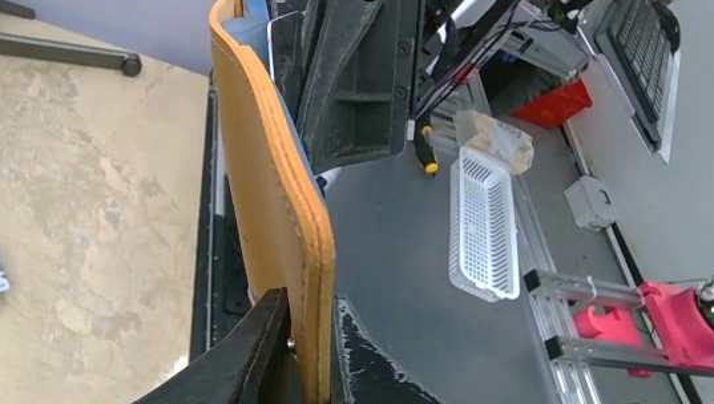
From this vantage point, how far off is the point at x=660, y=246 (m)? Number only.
2.587
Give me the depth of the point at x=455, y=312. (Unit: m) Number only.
0.798
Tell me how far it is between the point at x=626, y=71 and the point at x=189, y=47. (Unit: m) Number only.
0.567
